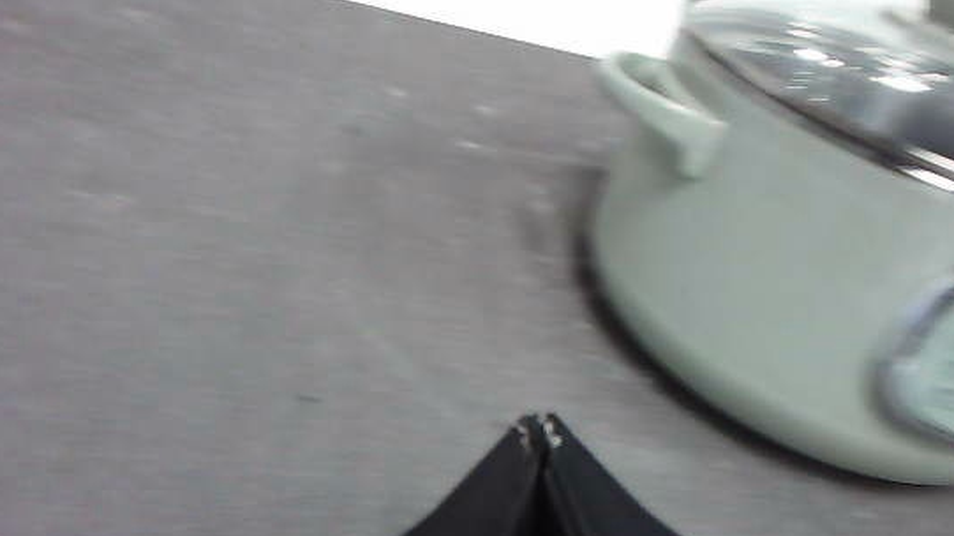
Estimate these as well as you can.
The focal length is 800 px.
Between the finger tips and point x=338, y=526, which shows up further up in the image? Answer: the finger tips
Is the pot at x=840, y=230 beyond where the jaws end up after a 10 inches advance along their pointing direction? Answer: nope
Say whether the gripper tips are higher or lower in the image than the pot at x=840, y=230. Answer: lower
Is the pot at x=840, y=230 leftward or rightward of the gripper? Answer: right
